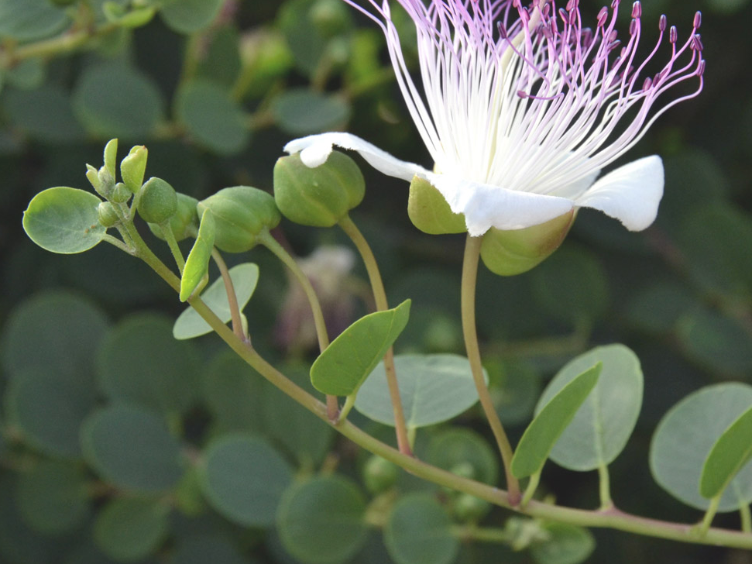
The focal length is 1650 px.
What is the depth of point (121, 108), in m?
0.296
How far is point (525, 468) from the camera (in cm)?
21.0
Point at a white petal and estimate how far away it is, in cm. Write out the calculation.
Position in the image: (496, 204)
Edges: (421, 175), (571, 208)
Span in pixels = √((571 - 421)² + (208 - 175)²) = 154 px
Physical span ≈ 1.9 cm
Distance = focal length · physical span / span in pixels = 1650 · 1.9 / 154 = 20.4 cm
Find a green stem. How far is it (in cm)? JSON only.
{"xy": [474, 485], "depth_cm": 21.4}
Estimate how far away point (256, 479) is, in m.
0.265
